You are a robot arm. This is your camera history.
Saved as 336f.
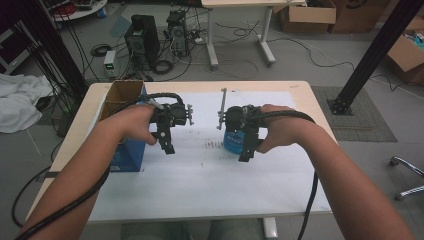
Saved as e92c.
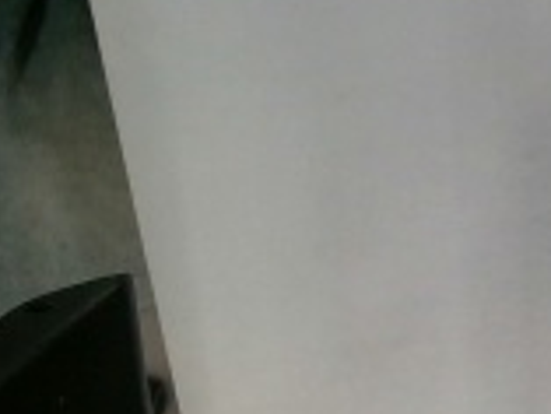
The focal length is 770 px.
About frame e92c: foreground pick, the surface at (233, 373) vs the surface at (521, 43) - The surface at (521, 43).
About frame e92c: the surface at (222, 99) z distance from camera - 26.6 cm.
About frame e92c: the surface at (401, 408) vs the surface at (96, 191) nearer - The surface at (401, 408).
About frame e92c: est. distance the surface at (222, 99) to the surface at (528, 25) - 10.3 cm.
